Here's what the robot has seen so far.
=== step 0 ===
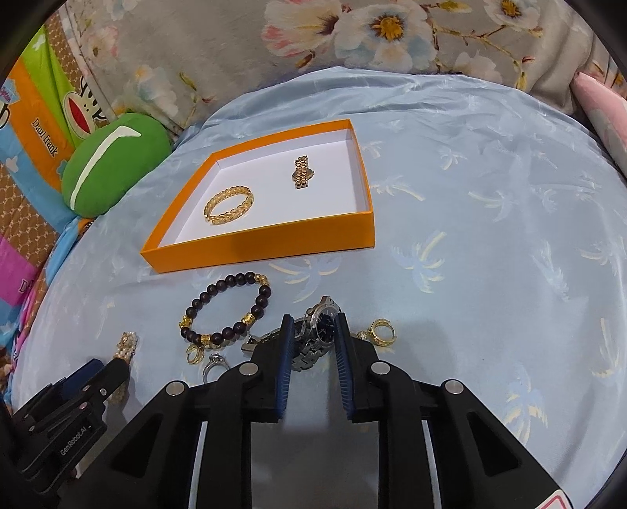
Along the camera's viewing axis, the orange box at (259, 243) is 16.7 cm out.
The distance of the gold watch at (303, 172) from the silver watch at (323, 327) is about 17.8 cm.
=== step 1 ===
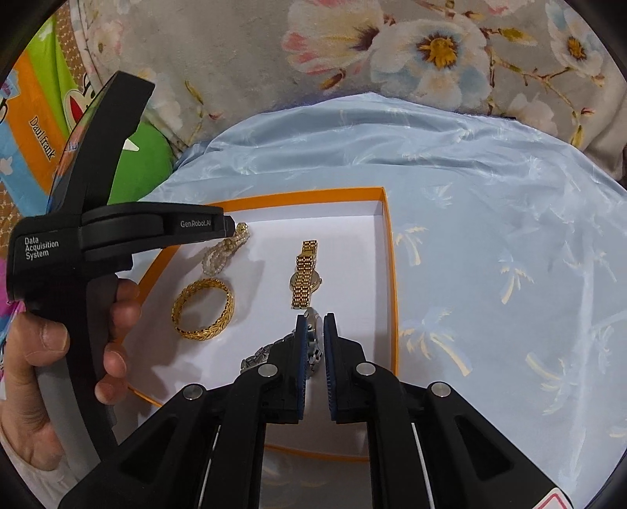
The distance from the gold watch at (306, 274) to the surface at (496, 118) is 44.7 cm.
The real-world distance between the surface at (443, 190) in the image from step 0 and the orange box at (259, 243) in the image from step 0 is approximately 16.4 cm.
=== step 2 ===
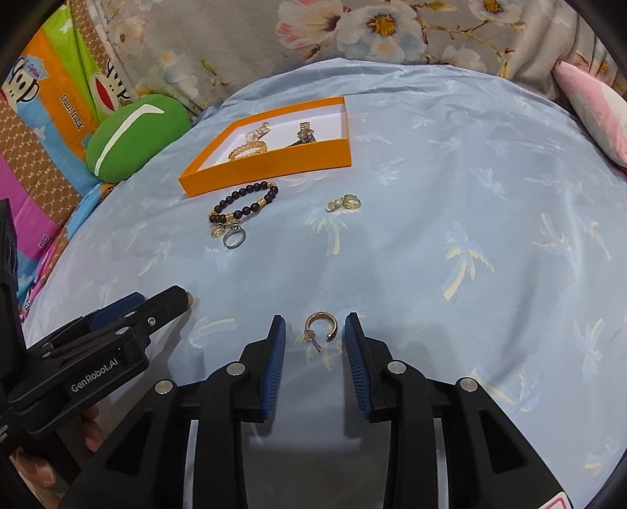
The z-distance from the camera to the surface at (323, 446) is 8.7 cm.
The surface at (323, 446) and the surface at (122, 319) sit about 11.5 cm from each other.
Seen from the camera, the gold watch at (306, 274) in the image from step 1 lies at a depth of 18.0 cm.
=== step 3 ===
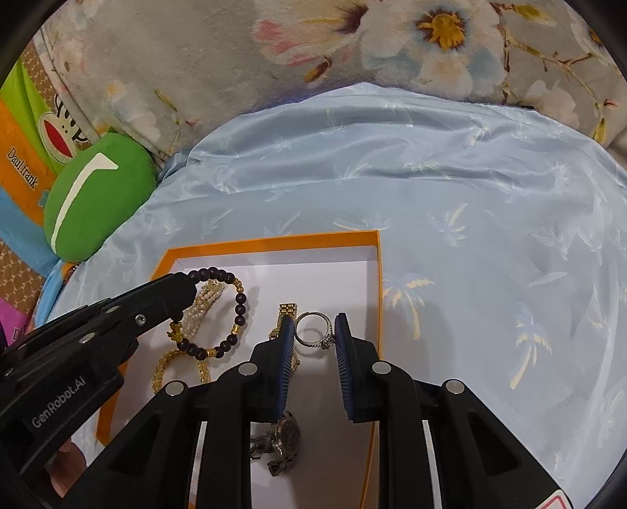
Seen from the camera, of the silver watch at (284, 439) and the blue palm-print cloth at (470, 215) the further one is the blue palm-print cloth.
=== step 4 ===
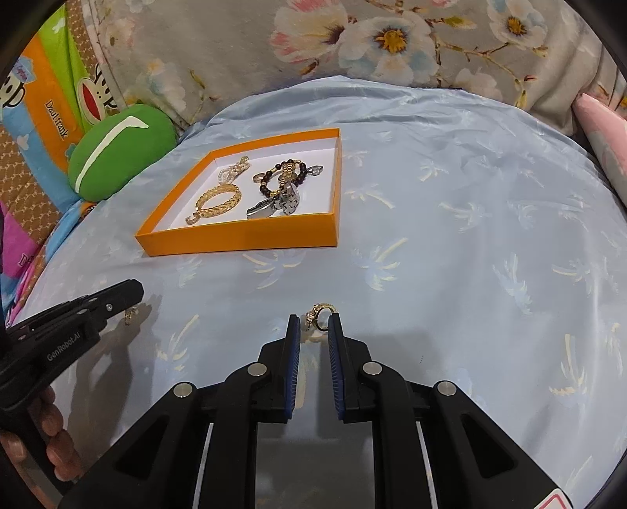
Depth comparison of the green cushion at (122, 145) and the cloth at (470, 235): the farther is the green cushion.
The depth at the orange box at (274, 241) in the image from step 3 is 18.5 cm.
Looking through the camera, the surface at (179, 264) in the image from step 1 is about 22.4 cm away.
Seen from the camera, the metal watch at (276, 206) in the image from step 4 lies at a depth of 23.0 cm.
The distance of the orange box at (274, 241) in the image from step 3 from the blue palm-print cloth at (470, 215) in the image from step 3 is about 17.2 cm.
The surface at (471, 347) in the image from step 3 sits 12.2 cm from the camera.
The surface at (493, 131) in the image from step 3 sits 19.6 cm from the camera.
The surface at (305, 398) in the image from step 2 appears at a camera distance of 10.4 cm.
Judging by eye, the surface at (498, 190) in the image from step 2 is 16.3 cm from the camera.
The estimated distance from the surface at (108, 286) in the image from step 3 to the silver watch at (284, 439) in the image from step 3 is 34.5 cm.
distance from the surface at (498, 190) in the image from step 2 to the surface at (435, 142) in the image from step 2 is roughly 10.5 cm
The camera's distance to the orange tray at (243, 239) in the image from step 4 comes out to 18.8 cm.
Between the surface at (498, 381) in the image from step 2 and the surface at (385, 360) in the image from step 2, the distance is 6.7 cm.
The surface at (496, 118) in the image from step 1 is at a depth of 28.7 cm.
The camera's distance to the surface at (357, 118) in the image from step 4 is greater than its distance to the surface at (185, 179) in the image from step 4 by 9.3 cm.
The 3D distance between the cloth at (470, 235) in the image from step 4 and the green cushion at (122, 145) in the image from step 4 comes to 74.6 cm.
